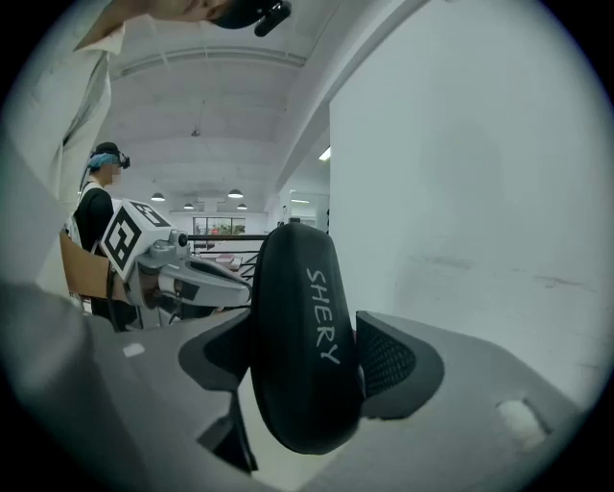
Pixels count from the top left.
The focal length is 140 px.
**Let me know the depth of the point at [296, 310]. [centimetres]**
Approx. 8cm

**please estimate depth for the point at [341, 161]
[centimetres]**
Approx. 77cm

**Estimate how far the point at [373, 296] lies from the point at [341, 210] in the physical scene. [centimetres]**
Approx. 48cm

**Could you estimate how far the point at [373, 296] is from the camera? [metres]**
Approx. 0.57m

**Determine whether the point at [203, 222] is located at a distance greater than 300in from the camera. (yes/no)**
No

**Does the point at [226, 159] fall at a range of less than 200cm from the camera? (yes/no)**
No

